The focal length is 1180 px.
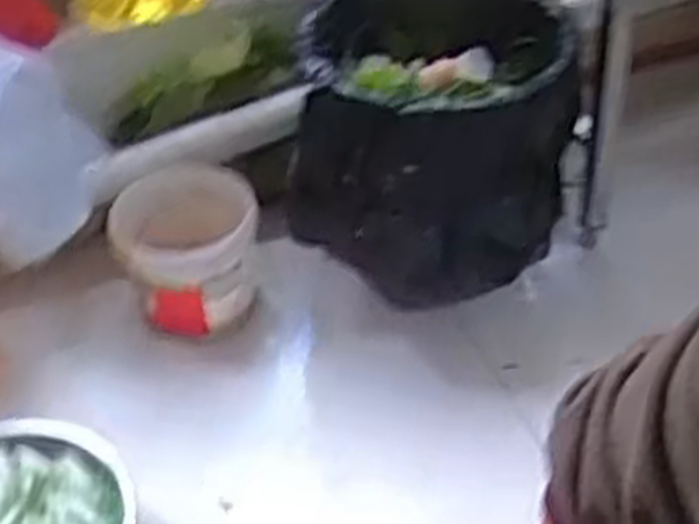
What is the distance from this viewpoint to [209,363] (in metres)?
2.205

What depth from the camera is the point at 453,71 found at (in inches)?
78.80

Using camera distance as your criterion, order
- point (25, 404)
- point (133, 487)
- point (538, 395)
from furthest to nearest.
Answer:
point (25, 404)
point (538, 395)
point (133, 487)

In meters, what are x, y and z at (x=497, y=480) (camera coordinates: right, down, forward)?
(0.225, 0.332, 1.788)

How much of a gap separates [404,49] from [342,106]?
33.1 cm

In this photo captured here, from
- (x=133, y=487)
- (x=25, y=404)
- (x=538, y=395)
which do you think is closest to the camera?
(x=133, y=487)

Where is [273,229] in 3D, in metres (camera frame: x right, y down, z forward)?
(-0.134, -0.057, 2.092)

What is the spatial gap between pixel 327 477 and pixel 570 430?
4.479ft

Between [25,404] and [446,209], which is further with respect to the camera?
[25,404]

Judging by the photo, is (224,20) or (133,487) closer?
(133,487)

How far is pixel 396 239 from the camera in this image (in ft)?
6.021

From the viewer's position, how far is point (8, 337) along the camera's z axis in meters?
2.027

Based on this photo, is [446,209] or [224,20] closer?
[446,209]

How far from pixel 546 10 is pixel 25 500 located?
1.179 m

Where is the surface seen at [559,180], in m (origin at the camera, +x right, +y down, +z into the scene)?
(0.360, -0.140, 2.026)

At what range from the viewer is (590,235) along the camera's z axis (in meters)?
2.105

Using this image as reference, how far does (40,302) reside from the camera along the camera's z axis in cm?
204.8

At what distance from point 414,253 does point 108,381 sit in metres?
0.648

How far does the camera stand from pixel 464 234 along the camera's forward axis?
1.890 metres

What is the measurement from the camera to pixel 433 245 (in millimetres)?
1867

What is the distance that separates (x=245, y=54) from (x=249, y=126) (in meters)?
0.182

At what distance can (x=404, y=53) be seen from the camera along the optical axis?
6.868 feet

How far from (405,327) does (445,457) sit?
221mm
